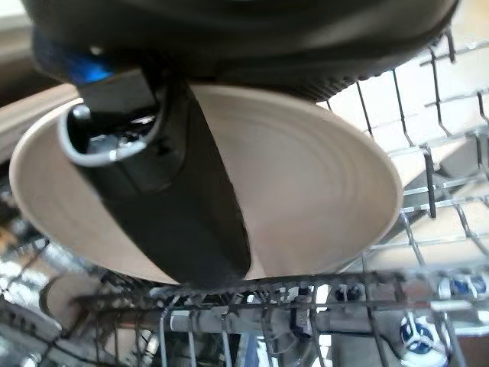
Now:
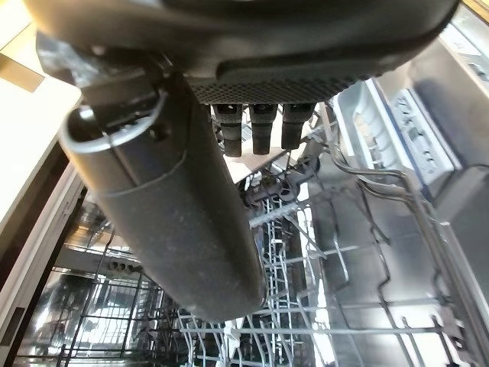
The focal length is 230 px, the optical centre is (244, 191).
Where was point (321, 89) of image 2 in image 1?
on the gripper
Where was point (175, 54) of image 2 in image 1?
on the gripper
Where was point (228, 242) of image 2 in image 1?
on the gripper
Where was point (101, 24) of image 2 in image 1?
on the gripper
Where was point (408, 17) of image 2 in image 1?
on the gripper
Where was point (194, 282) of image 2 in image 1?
on the gripper
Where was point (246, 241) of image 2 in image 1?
on the gripper
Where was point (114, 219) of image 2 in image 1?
on the gripper
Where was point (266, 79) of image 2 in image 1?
on the gripper
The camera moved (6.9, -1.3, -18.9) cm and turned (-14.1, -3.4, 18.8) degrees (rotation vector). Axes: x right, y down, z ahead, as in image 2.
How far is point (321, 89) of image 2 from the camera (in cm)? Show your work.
Match in image 1: it moves with the camera, so can't triangulate
Depth by eye: about 6.8 cm
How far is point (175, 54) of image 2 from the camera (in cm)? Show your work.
Match in image 1: it moves with the camera, so can't triangulate
Depth by eye: about 4.9 cm
